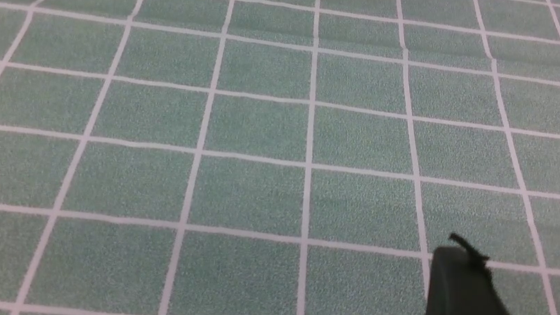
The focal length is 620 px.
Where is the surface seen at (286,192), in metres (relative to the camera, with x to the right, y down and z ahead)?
(0.003, 0.015, 0.265)

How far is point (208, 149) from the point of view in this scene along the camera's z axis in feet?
0.905

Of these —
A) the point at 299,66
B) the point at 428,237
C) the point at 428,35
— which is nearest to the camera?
the point at 428,237

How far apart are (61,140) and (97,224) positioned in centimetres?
4.7

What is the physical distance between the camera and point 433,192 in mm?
275

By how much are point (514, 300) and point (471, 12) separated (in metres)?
0.195

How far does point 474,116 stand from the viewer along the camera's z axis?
312mm

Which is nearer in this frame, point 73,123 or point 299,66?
point 73,123

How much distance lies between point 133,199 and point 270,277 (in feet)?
0.211

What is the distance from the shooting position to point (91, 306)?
0.222 m

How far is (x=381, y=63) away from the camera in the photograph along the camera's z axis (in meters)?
0.331

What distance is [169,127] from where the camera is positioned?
28.1cm

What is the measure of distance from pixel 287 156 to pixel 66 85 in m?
0.108

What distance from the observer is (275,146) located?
0.281 meters

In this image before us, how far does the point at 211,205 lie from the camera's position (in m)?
0.256

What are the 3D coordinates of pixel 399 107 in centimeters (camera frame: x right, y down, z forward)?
(5.9, -2.5, 30.9)

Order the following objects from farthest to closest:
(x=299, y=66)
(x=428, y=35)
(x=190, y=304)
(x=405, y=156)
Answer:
(x=428, y=35) > (x=299, y=66) > (x=405, y=156) > (x=190, y=304)

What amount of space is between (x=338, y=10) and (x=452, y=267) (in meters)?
0.274

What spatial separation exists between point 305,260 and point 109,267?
0.241 ft

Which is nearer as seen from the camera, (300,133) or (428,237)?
(428,237)

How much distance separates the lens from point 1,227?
0.238 meters

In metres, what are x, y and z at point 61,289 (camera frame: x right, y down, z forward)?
(-0.077, 0.047, 0.224)

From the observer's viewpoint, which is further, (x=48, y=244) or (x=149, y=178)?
(x=149, y=178)
